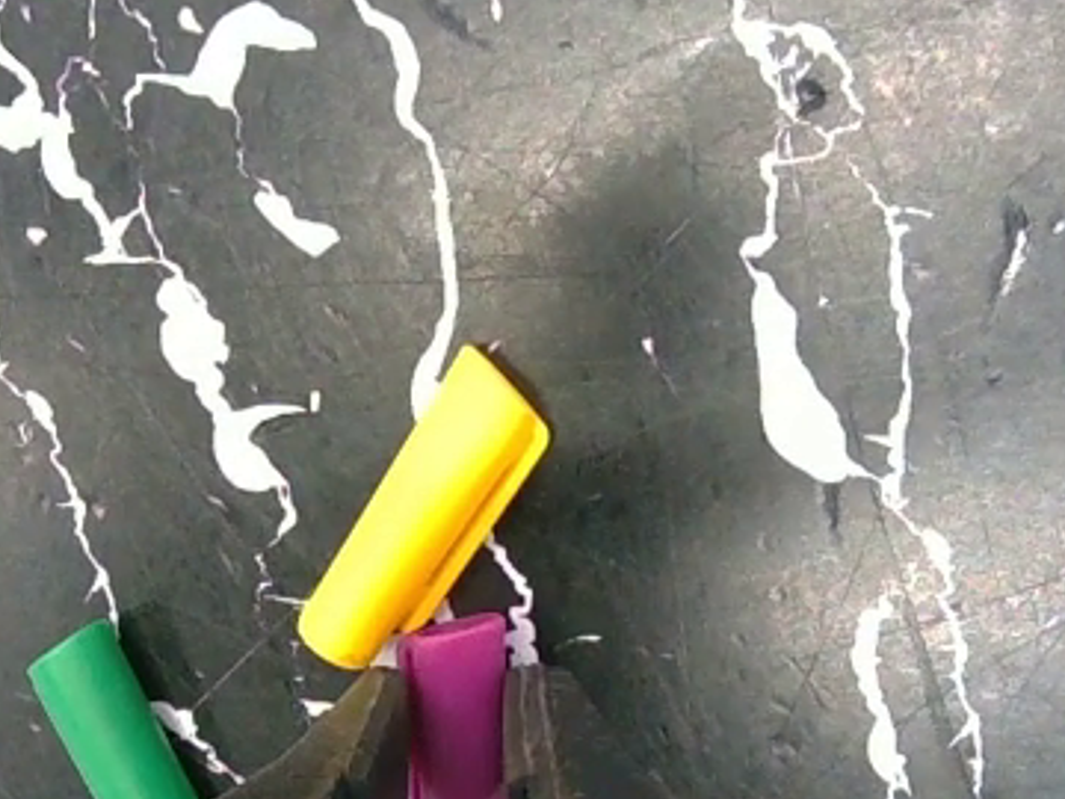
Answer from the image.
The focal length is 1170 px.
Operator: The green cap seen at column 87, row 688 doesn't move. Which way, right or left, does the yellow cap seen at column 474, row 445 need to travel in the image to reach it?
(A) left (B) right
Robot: A
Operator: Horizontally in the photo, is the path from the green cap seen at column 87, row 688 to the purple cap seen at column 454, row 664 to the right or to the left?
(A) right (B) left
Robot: A
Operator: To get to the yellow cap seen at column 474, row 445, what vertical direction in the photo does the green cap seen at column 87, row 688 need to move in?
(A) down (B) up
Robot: B
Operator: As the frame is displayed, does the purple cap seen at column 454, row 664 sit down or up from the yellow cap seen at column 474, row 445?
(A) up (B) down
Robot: B
